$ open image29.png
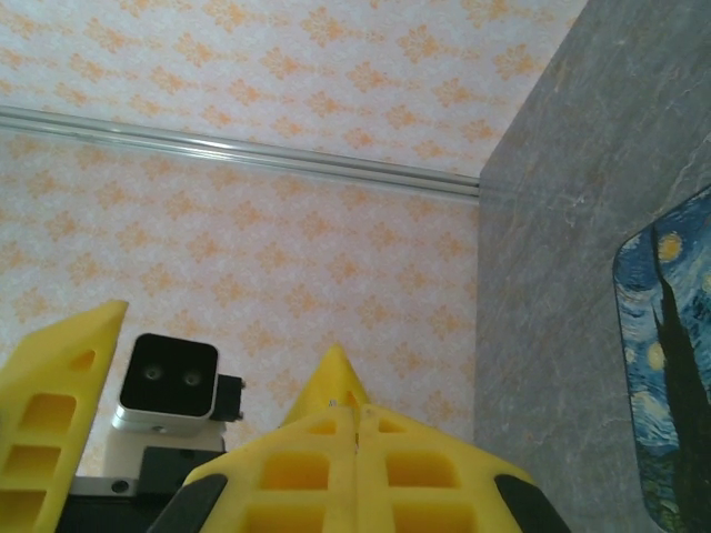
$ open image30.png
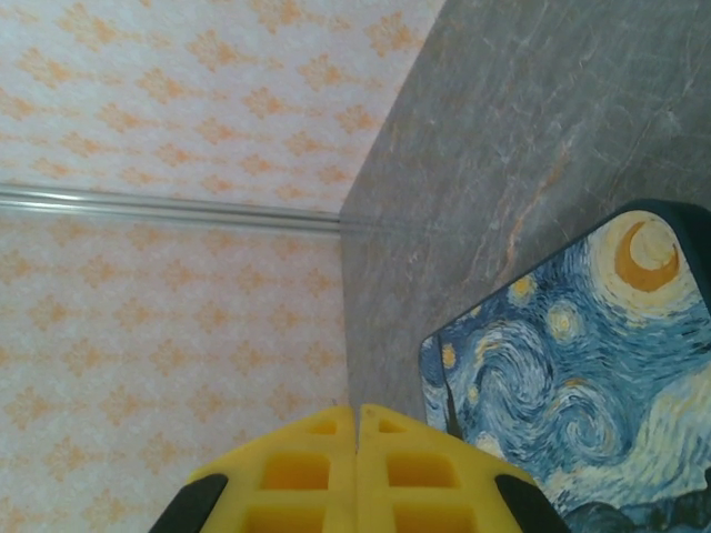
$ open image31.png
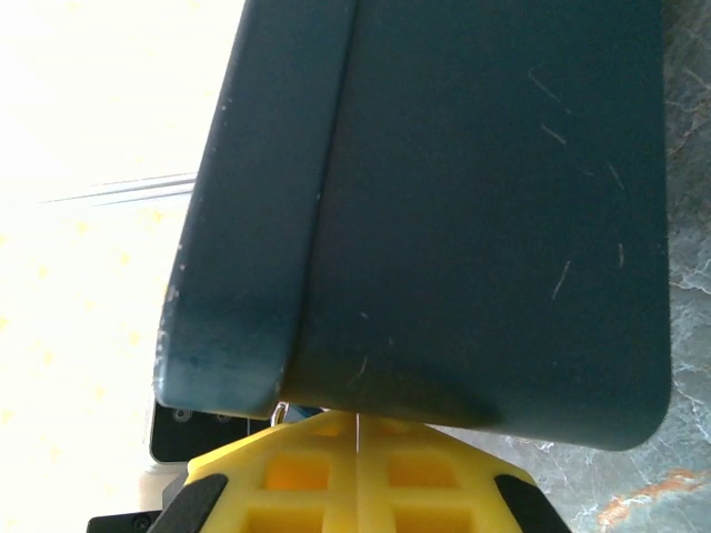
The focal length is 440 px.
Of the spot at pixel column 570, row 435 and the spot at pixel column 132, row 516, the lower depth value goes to the spot at pixel column 570, row 435.
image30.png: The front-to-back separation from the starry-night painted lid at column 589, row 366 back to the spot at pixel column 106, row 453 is 0.494 meters.
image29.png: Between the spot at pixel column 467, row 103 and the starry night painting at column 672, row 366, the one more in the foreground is the starry night painting at column 672, row 366.
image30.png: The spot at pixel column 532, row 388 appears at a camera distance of 0.164 meters.
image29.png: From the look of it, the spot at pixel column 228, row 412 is 0.206 meters from the camera.
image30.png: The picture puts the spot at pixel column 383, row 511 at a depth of 0.056 meters.
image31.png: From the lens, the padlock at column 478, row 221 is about 0.065 meters away.
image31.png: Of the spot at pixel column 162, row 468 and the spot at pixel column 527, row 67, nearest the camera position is the spot at pixel column 527, row 67.
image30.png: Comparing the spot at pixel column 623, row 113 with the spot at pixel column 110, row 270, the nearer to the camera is the spot at pixel column 623, row 113.
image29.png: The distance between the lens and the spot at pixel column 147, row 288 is 0.723 meters.
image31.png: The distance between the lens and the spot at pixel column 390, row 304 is 0.060 meters.
